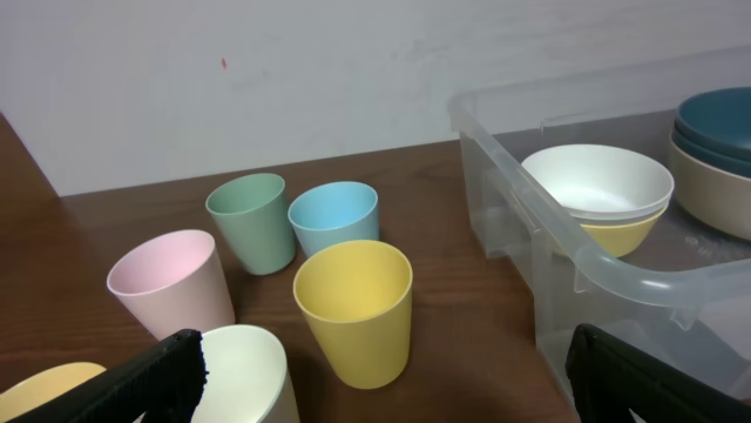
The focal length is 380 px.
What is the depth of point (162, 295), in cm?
26.5
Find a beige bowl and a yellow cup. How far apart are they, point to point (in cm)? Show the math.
Beige bowl: pixel (712, 192), depth ≈ 30.5 cm
Yellow cup: pixel (353, 281), depth ≈ 28.4 cm
Gap in the image plane ≈ 29.7 cm
Depth gap = 30.5 − 28.4 = 2.1 cm
Straight-line distance = √(gap in the image plane² + depth gap²) = √(29.7² + 2.1²) = 29.8 cm
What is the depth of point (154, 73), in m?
0.532
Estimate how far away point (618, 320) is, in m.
0.165
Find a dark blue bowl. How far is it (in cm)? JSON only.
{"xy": [712, 118], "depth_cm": 36.1}
